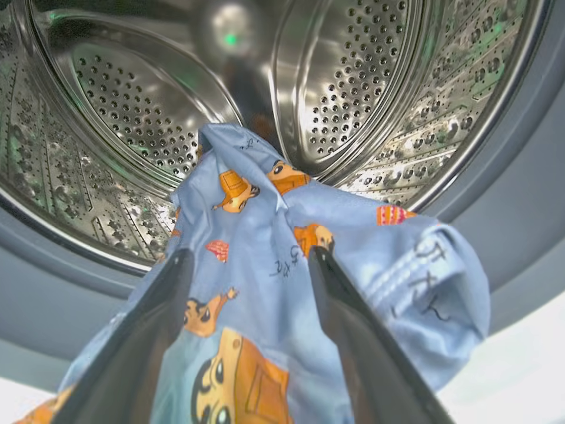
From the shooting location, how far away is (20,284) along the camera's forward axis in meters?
0.157

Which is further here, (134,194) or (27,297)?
(134,194)

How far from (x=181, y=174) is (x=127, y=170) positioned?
85 millimetres

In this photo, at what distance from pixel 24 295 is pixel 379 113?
459 mm

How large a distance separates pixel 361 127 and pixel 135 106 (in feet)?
1.145

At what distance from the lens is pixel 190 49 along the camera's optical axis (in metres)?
0.380

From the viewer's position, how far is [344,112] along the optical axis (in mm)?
447

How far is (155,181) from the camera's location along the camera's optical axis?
0.472m

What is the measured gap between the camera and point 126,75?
38.9 cm

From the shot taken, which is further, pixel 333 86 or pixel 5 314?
pixel 333 86

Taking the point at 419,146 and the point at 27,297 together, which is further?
the point at 419,146

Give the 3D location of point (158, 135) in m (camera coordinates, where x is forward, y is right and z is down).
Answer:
(0.443, -0.199, -0.123)

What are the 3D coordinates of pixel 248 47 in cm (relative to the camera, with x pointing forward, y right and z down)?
(38.1, -4.6, -22.3)

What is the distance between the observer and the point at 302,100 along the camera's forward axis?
43.0 cm

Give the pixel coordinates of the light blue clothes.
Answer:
(412, 277)

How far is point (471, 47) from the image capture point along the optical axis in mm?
318

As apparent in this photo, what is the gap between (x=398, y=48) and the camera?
1.316ft

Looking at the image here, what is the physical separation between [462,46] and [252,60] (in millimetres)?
252

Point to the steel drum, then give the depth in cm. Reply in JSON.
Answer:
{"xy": [130, 106], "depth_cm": 41.3}
